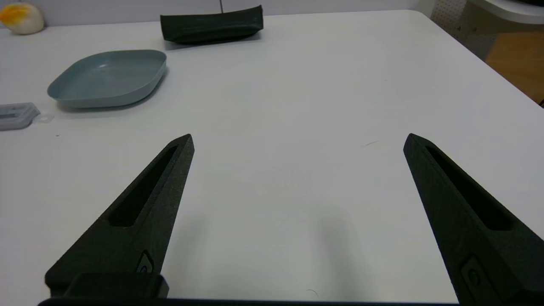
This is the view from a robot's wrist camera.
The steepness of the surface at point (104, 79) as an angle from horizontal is 8 degrees.
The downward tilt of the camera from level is 43 degrees.
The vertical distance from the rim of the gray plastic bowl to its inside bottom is 2 cm.
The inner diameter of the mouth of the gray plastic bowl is 13 cm.
